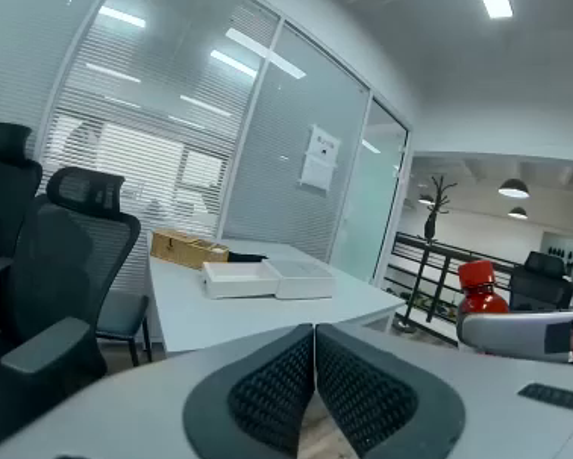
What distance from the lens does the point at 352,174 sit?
1.961m

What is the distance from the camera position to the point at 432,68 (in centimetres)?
228.6

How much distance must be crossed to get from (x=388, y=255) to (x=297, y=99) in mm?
2065

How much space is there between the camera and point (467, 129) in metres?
2.012

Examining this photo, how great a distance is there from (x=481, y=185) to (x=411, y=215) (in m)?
1.691

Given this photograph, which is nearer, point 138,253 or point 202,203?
point 138,253

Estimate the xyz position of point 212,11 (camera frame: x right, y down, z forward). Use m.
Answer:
(-0.472, -1.281, 1.007)

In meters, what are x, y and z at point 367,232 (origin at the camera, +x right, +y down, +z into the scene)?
(0.873, 0.039, 2.373)

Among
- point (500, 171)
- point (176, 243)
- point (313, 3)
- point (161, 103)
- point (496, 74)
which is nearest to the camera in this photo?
point (176, 243)

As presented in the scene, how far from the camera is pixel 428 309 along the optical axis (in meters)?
2.254

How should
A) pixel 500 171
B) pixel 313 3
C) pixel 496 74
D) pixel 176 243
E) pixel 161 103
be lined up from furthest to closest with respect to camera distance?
pixel 500 171 → pixel 496 74 → pixel 313 3 → pixel 161 103 → pixel 176 243

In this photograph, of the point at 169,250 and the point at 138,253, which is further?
the point at 138,253

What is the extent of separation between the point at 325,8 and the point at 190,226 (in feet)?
6.578

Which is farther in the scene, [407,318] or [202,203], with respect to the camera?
[407,318]

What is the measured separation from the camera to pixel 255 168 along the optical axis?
146.4 cm

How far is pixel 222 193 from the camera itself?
1382mm

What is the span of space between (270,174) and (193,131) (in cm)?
57.2

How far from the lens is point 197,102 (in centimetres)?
115.2

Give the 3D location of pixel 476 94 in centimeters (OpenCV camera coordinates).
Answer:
(223.2, -159.1, 191.0)

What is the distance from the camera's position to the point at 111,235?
0.713 metres

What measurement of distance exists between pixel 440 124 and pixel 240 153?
2.473 metres

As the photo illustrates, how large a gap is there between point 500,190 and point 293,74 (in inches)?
138.53

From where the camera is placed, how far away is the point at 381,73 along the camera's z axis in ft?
6.241
